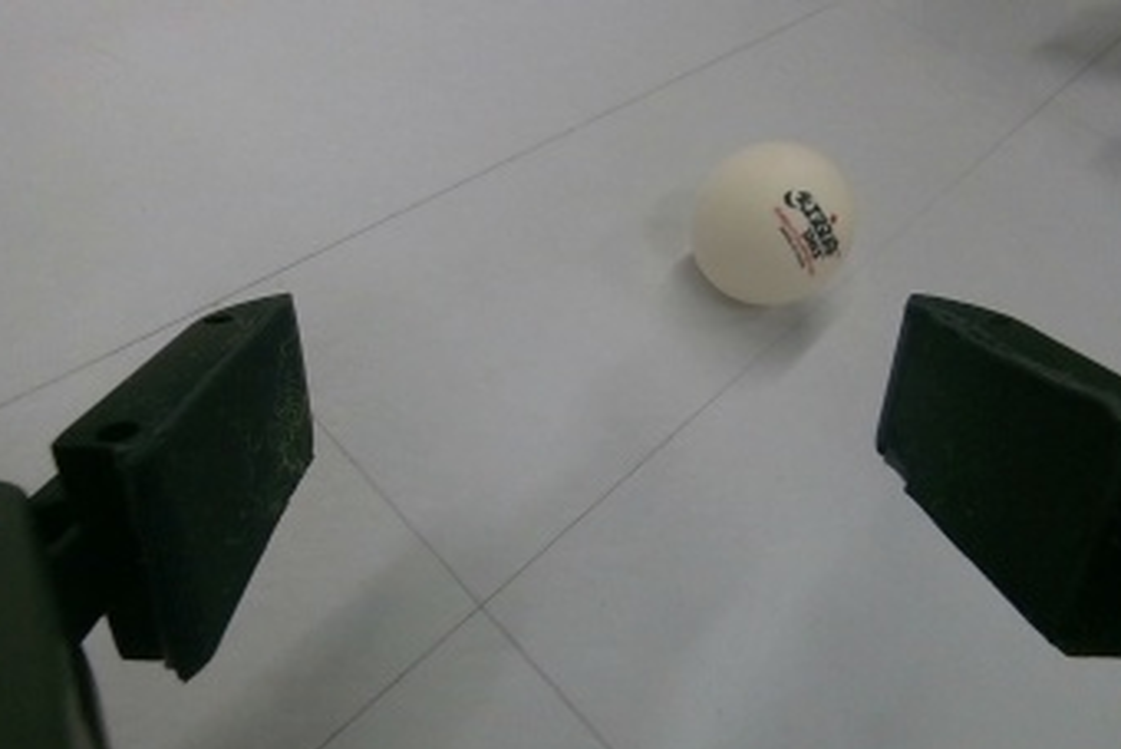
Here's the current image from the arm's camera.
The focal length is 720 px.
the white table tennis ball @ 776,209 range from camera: 6.3in
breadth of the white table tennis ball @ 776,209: 1.4in
